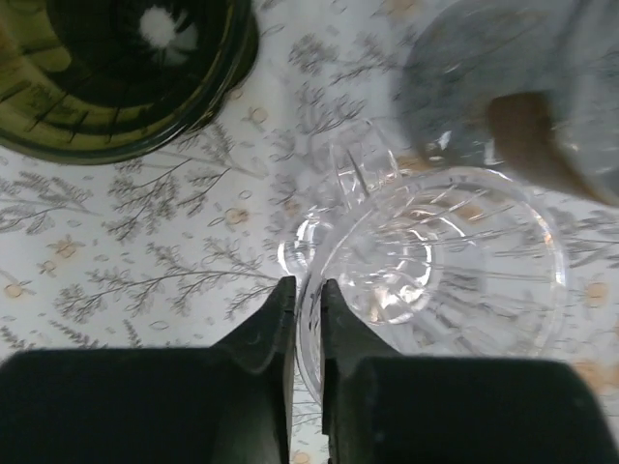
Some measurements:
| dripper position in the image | 435,261 |
